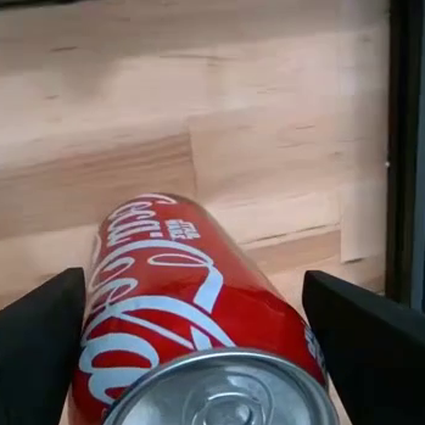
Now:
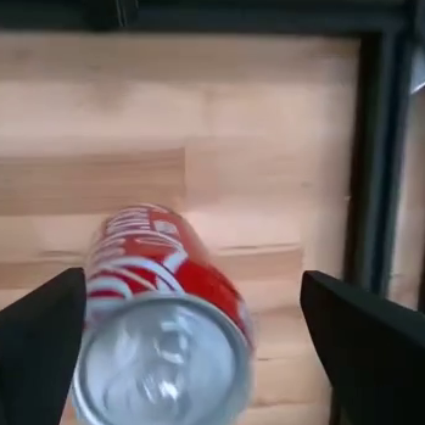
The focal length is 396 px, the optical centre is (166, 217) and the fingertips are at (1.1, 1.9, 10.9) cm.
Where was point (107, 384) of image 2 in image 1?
out of view
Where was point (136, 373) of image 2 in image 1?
out of view
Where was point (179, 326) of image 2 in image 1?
[234, 393]
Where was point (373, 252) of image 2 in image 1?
[424, 224]
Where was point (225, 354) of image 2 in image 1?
[304, 421]
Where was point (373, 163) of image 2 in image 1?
[419, 119]
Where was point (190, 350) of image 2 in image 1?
[255, 419]
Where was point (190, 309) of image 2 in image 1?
[246, 365]
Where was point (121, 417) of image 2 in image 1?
out of view
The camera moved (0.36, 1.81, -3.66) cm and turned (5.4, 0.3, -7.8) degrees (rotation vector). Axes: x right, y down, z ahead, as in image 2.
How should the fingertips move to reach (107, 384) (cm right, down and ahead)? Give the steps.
Match in image 1: out of view, so can't triangulate
Estimated depth ~ 12.0 cm
Right of the camera = (x - centre x) * depth / focal length = (107 - 166) * 12.0 / 396 = -1.8 cm
Down from the camera = (y - centre y) * depth / focal length = (384 - 217) * 12.0 / 396 = 5.1 cm
Offset = (right, down, depth) - fingertips = (-1.8, 5.1, 12.0) - (1.1, 1.9, 10.9) = (-2.9, 3.2, 1.1) cm
Between the fingers? no
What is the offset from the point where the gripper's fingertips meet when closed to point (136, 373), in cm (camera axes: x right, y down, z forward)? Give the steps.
Match in image 1: out of view, so can't triangulate
Estimated depth ~ 11.9 cm
Right of the camera = (x - centre x) * depth / focal length = (136 - 166) * 11.9 / 396 = -0.9 cm
Down from the camera = (y - centre y) * depth / focal length = (373 - 217) * 11.9 / 396 = 4.7 cm
Offset = (right, down, depth) - fingertips = (-0.9, 4.7, 11.9) - (1.1, 1.9, 10.9) = (-2.0, 2.8, 1.0) cm
Between the fingers? no
